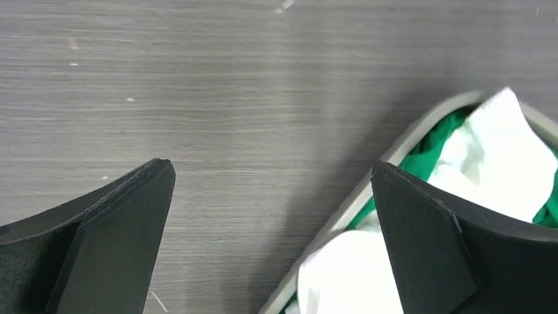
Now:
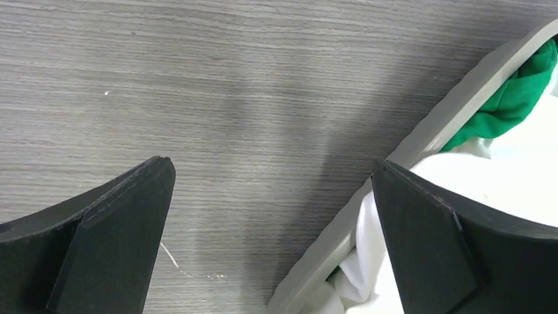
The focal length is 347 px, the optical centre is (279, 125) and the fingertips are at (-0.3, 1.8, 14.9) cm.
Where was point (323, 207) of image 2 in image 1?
[282, 259]
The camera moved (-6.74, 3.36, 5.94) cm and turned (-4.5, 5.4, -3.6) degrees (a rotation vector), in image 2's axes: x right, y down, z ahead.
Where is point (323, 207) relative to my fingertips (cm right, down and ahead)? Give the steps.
In image 1: (282, 259)
Lens distortion: small
Corrected for the turn = (282, 259) rotated by (4.5, -5.4, 3.6) degrees = (242, 228)
Parallax in x = 242 − 323 = -81 px
Pixels from centre = 242 − 279 = -37 px
Depth = (focal length × move right − pixels from centre × move ahead) ÷ parallax = (347 × (-6.74) − (-37) × 5.94) ÷ (-81) = (-2338.78 − (-219.78)) ÷ (-81) = -2119 ÷ (-81) = 26.2 cm
Right of the camera = (x − centre x) × depth ÷ focal length = (323 − 279) × 26.2 ÷ 347 = 3.3 cm
Down from the camera = (y − centre y) × depth ÷ focal length = (207 − 125) × 26.2 ÷ 347 = 6.2 cm
From the fingertips = (right, down, depth) − fingertips = (3.3, 6.2, 26.2) − (-0.3, 1.8, 14.9) = (3.6, 4.4, 11.3) cm
Would the fingertips close on that exact spot? no
